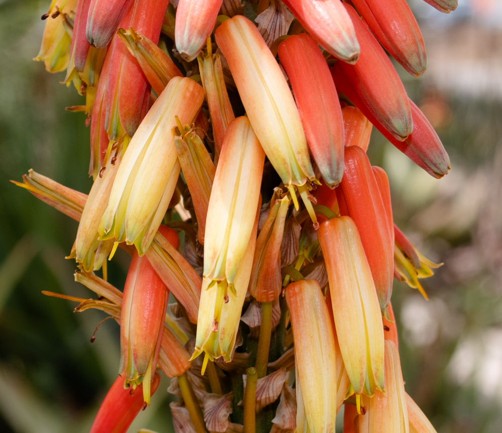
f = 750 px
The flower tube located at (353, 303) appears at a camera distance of 5 inches.
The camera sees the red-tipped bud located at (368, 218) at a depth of 5 inches.
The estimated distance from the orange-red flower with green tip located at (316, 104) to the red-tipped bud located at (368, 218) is 1 inch.
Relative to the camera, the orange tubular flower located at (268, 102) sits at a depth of 5 inches.
